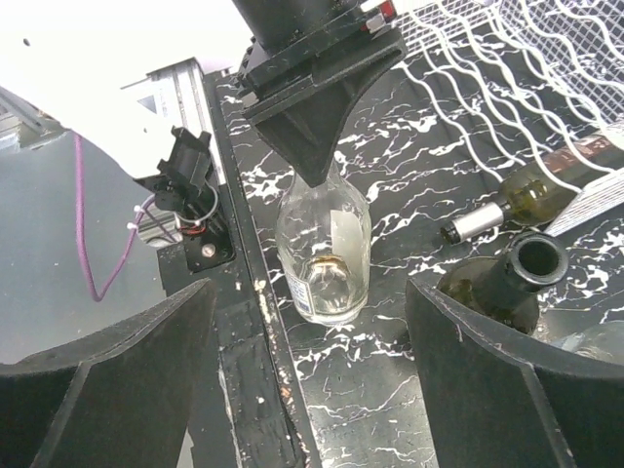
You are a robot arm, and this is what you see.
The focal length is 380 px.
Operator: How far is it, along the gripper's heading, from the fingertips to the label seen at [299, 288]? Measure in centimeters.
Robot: Around 12.4 cm to go.
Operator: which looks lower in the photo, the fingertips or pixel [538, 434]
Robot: Pixel [538, 434] is lower in the photo.
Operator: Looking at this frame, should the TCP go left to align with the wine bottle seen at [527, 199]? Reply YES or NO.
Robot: NO
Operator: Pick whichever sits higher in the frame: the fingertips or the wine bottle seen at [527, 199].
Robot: In the frame, the wine bottle seen at [527, 199] appears higher than the fingertips.
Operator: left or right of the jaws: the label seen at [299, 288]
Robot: Easy: left.
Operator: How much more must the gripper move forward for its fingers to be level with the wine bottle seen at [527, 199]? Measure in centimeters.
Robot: The wine bottle seen at [527, 199]: 24.1 cm.
